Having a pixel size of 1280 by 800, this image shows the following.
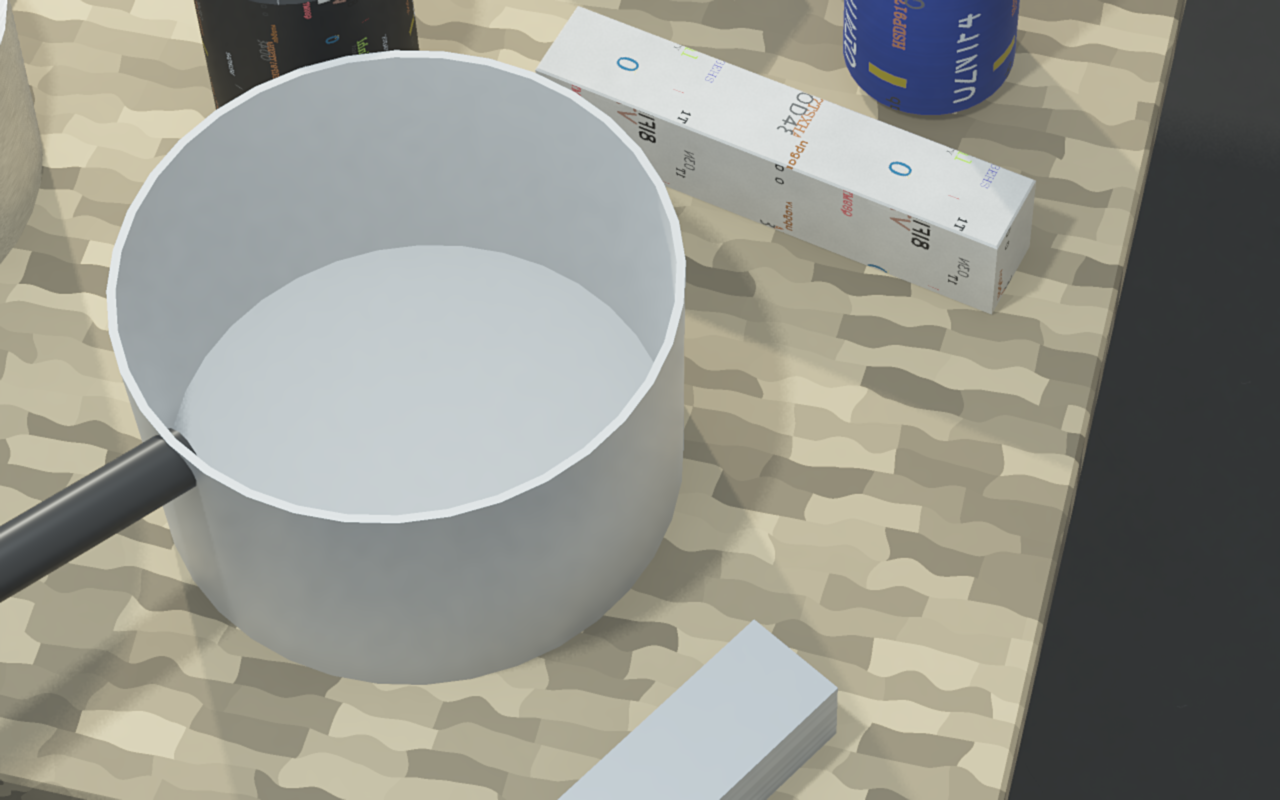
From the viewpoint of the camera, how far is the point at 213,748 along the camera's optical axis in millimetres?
1291

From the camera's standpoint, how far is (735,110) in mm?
1386

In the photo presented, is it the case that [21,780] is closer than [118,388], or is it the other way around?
[21,780]

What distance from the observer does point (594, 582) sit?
1290 millimetres

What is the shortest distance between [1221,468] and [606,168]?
3.634 ft

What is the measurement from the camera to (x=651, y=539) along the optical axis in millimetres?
1316

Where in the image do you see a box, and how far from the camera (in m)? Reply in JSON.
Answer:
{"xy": [803, 161], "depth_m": 1.372}

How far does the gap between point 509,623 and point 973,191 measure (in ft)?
0.81

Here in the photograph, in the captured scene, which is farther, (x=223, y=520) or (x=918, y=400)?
(x=918, y=400)

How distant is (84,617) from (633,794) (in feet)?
0.73

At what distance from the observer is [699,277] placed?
139.7cm

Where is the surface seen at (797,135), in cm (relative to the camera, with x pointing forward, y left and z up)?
(137.9, -5.9, 10.0)

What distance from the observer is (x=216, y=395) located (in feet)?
4.49

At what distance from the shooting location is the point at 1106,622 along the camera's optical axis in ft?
7.50

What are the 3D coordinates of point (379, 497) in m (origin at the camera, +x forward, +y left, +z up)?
(1.342, 0.096, -0.036)

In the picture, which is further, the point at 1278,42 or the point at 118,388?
the point at 1278,42

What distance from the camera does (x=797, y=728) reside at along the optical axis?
1253mm

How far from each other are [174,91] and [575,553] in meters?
0.31
